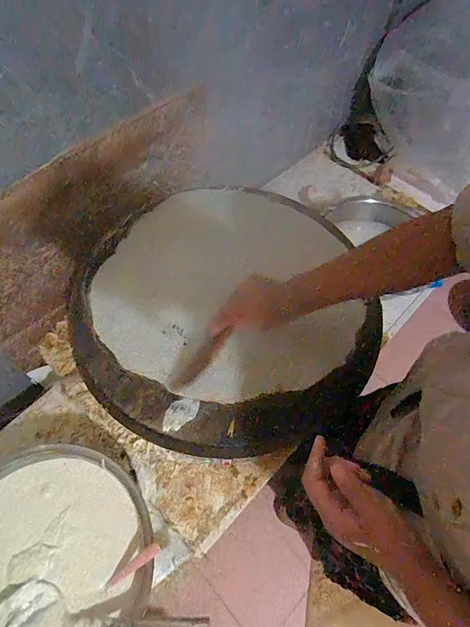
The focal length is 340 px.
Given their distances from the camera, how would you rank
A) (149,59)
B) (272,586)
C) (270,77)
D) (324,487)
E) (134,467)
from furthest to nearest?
1. (272,586)
2. (270,77)
3. (134,467)
4. (149,59)
5. (324,487)

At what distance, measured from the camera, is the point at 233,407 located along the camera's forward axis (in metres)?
0.507

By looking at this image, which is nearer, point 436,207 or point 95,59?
point 95,59

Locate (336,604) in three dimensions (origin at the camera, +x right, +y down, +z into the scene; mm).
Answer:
(332, 960, 1094)

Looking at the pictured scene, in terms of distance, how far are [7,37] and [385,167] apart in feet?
3.579

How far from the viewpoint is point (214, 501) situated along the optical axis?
0.700 meters

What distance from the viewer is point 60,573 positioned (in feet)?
1.855

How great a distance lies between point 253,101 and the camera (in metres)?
0.991

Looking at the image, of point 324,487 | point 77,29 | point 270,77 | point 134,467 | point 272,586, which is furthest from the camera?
point 272,586

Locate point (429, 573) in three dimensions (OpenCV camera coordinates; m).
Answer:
(0.159, 0.213, 0.273)

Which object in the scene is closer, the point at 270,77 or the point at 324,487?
the point at 324,487

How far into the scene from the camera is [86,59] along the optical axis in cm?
57.6

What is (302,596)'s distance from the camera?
43.39 inches

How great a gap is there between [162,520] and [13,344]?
54.4 cm

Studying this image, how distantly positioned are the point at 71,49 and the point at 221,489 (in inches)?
33.51

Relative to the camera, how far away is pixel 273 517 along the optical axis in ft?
3.900

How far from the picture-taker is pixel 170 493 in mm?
705

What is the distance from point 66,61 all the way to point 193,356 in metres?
0.527

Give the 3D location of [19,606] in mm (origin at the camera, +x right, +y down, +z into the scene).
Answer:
(-357, 487, 545)

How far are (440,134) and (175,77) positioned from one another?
35.17 inches

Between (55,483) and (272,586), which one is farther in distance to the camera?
(272,586)

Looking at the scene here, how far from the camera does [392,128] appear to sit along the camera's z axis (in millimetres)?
1133

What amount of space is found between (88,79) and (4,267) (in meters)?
0.377
